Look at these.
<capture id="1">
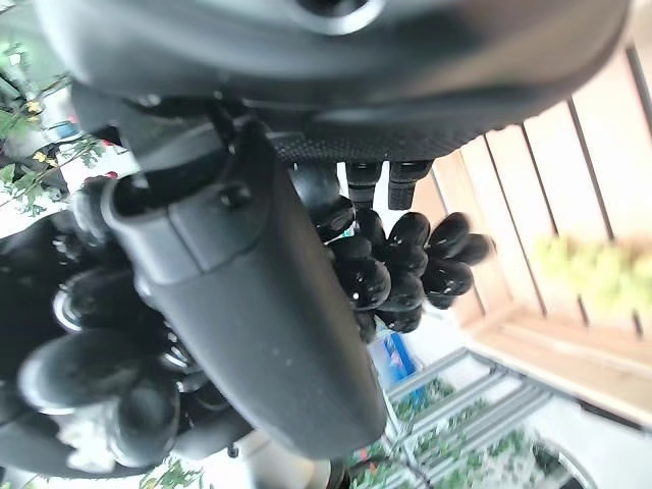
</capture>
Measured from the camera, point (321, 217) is 14.0 cm away.
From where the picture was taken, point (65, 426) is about 11.4 cm away.
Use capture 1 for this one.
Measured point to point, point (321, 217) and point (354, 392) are 7.6 cm apart.
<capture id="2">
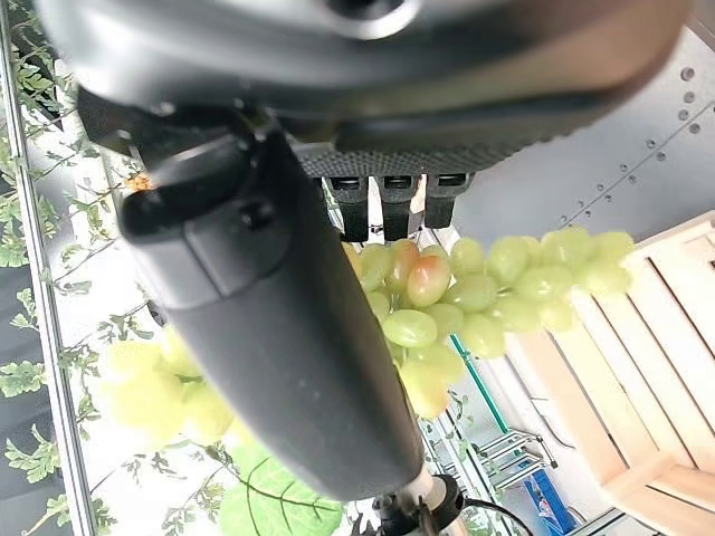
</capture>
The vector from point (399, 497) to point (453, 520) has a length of 4.4 cm.
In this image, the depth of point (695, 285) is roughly 40.6 cm.
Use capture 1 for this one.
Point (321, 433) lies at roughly 9.2 cm from the camera.
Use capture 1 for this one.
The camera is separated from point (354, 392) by 9.2 cm.
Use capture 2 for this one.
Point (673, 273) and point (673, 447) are 32.5 cm apart.
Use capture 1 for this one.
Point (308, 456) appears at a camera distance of 9.7 cm.
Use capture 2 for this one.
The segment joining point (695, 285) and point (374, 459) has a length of 52.3 cm.
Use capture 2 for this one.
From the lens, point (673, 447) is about 54.0 cm away.
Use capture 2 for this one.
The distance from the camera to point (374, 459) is 8.8 cm.
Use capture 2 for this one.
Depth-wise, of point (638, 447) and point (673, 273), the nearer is point (673, 273).
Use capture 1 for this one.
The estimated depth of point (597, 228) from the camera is 39.7 cm.
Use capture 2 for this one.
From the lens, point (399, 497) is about 21.3 cm away.
